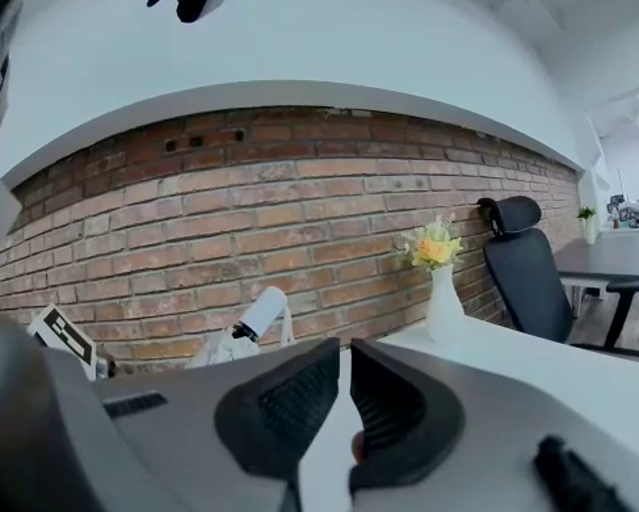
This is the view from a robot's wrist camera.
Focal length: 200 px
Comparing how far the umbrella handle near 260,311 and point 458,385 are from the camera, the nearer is point 458,385.
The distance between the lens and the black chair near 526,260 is 0.50 metres.
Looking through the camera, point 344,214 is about 0.53 metres away.
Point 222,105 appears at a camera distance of 0.40 metres.
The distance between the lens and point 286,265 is 0.51 metres.
